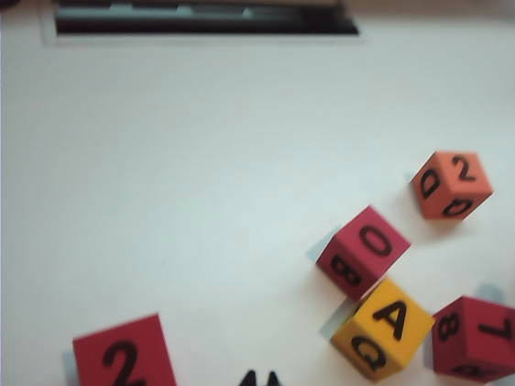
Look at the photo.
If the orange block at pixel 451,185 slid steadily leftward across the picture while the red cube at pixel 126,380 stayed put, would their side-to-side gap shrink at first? yes
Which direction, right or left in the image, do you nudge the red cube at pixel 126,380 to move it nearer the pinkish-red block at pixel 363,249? right
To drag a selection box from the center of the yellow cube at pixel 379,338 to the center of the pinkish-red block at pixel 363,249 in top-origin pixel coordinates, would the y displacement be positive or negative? negative
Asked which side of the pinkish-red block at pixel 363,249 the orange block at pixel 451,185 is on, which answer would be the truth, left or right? right
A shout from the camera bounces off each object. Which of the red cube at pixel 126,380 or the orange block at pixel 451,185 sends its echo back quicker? the red cube
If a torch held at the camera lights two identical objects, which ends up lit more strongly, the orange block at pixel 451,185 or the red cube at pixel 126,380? the red cube
